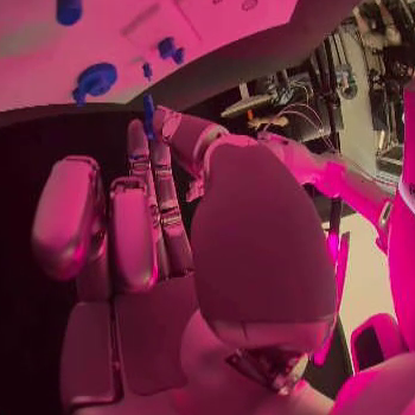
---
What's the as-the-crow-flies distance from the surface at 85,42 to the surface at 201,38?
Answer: about 17 cm
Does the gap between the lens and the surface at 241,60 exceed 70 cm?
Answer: no
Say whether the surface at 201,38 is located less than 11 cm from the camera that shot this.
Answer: no
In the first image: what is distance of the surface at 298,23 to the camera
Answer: about 20 cm
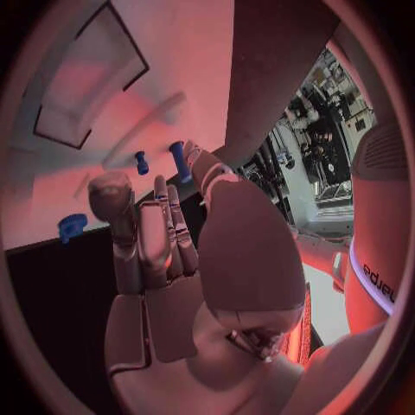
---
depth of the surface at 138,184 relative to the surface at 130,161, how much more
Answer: about 7 cm
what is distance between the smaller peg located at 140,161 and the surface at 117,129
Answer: about 4 cm
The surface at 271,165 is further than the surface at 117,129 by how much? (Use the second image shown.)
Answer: about 44 cm
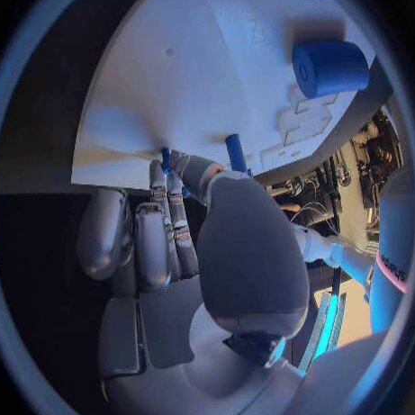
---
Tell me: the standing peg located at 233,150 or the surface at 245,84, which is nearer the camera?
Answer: the surface at 245,84
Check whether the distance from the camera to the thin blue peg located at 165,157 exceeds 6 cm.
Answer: yes
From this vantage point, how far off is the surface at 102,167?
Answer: about 11 cm
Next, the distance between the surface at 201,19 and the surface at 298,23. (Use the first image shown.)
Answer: about 22 cm
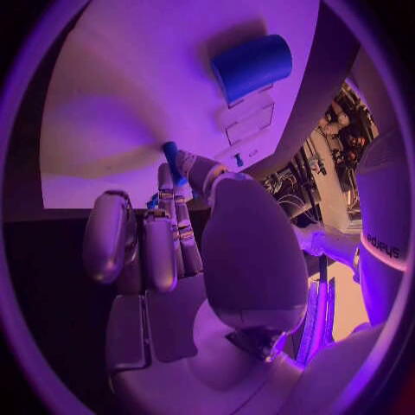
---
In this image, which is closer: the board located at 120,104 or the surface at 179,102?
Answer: the board located at 120,104
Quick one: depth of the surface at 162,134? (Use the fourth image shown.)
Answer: about 12 cm
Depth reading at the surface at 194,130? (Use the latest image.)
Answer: about 14 cm
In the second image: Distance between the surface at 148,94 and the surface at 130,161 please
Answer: about 8 cm
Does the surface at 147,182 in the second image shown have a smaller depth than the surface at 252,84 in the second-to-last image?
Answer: no
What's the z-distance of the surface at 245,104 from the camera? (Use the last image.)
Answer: about 11 cm
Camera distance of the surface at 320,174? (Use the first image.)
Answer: about 44 cm
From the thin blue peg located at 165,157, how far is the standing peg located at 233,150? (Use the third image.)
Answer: about 7 cm
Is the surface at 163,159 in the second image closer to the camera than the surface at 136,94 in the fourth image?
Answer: no
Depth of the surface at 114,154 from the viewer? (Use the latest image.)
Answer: about 11 cm
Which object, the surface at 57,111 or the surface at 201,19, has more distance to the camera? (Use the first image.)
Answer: the surface at 57,111
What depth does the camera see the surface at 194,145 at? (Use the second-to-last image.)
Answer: about 13 cm
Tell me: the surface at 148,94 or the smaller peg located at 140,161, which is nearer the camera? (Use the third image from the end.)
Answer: the surface at 148,94
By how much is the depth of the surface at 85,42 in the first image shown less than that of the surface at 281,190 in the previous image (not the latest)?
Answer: 136 cm
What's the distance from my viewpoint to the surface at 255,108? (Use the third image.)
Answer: about 10 cm
